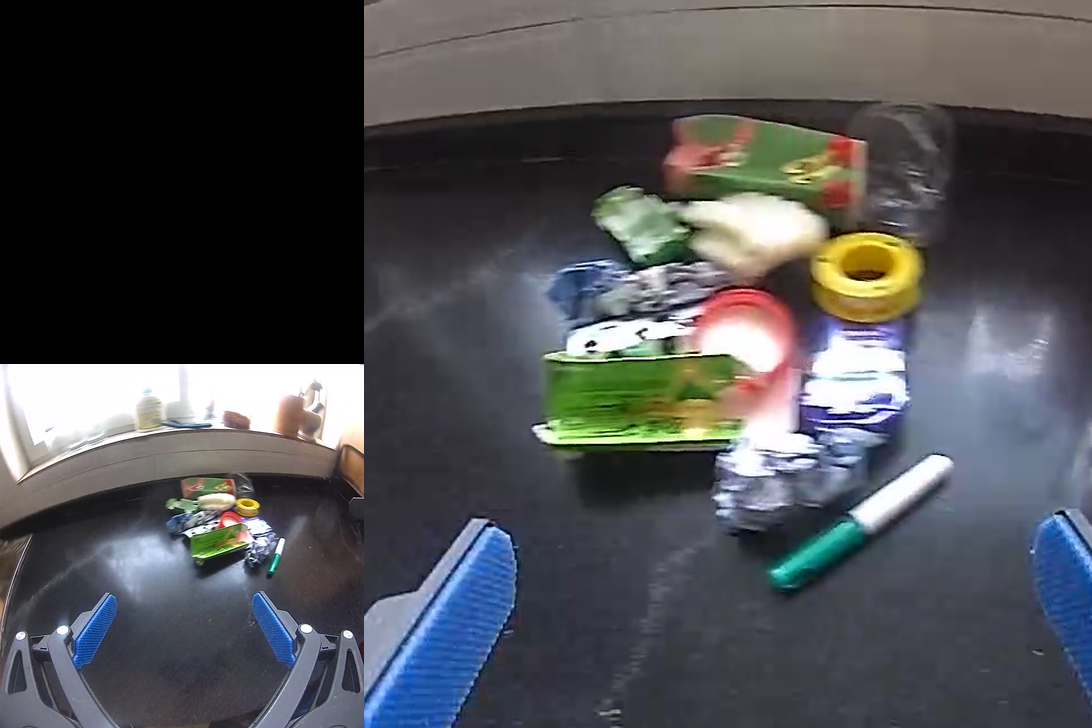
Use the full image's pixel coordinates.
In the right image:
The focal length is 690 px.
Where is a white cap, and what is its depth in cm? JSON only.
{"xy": [864, 515], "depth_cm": 30.1}
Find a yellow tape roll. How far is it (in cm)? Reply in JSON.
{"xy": [871, 272], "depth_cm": 38.1}
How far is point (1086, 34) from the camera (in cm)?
34.6
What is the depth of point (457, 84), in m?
0.485
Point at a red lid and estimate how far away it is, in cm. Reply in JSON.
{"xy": [753, 334], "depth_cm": 35.4}
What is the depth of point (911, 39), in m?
0.383
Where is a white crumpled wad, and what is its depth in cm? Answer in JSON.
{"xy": [753, 227], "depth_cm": 37.2}
